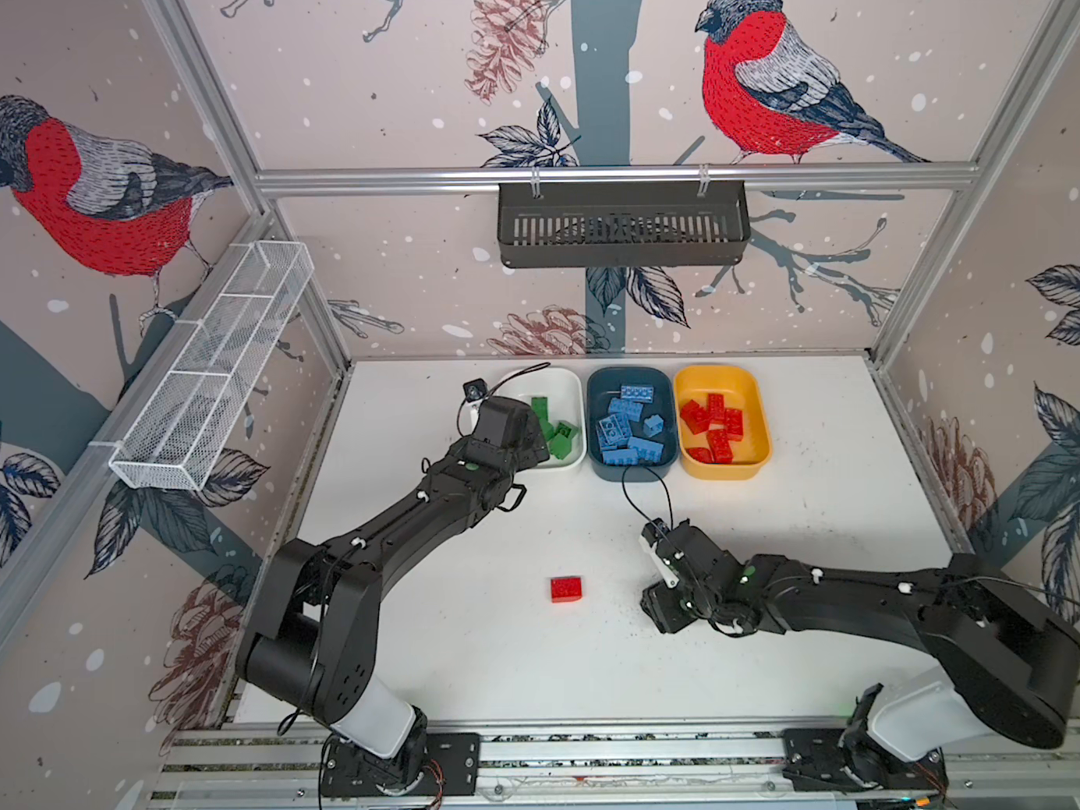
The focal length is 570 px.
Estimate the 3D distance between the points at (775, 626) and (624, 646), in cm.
29.7
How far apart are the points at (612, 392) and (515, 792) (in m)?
0.690
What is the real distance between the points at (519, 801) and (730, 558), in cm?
41.0
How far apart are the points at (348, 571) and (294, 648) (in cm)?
7.1
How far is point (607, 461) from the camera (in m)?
1.026
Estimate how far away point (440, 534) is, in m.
0.588
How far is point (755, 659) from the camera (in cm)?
83.5
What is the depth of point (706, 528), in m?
0.984
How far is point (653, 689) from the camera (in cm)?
82.2
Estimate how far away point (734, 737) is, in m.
0.780
